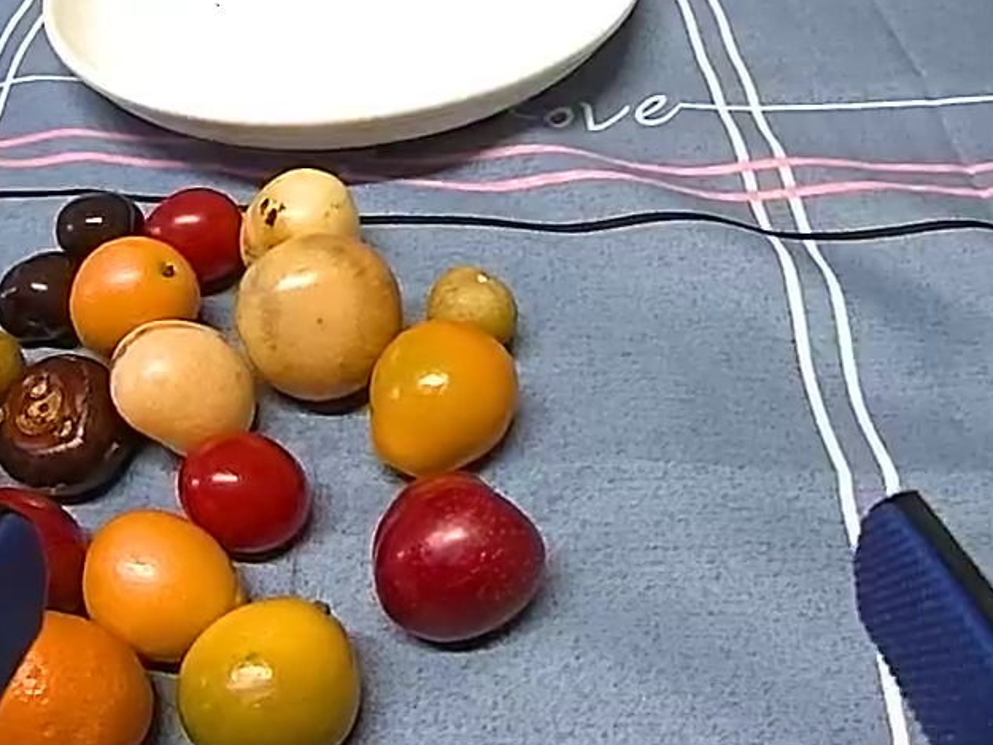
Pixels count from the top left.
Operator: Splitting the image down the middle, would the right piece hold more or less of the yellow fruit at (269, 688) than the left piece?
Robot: Less.
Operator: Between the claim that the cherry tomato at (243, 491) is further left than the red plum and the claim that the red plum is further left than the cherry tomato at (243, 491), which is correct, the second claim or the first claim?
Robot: The first claim.
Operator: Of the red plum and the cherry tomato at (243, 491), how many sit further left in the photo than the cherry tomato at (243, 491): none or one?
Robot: None.
